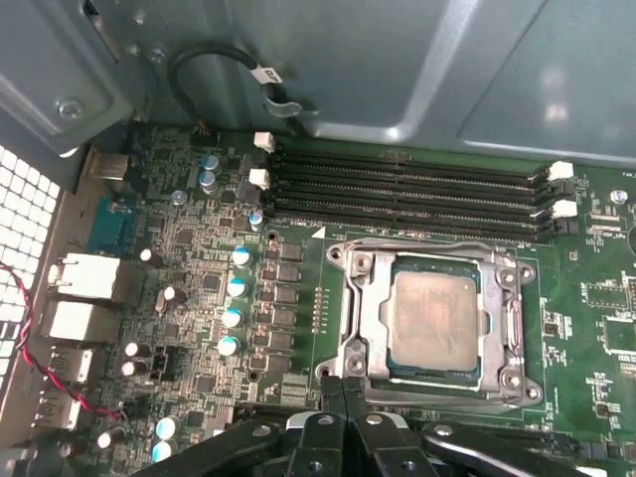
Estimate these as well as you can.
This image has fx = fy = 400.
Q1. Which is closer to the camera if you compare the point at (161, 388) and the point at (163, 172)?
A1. the point at (161, 388)

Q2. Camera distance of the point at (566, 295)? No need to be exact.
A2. approximately 19 centimeters

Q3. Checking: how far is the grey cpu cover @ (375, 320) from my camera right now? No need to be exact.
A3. approximately 18 centimeters

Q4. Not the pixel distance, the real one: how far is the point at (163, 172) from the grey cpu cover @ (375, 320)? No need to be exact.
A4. approximately 13 centimeters

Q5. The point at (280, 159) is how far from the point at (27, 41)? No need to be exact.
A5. approximately 11 centimeters

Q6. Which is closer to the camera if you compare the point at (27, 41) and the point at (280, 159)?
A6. the point at (27, 41)

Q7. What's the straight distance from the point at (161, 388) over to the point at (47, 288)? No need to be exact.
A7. approximately 6 centimeters

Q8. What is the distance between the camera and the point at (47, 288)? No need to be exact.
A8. approximately 16 centimeters

